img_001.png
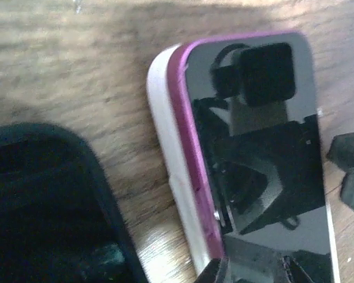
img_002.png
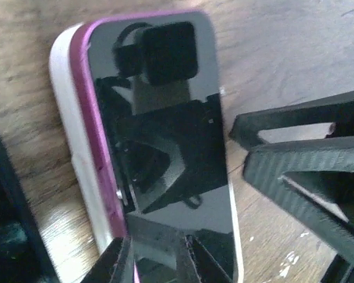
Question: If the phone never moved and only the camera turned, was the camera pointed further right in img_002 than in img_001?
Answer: yes

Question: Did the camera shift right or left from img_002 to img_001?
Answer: left

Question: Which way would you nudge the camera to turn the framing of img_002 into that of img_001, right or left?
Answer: left

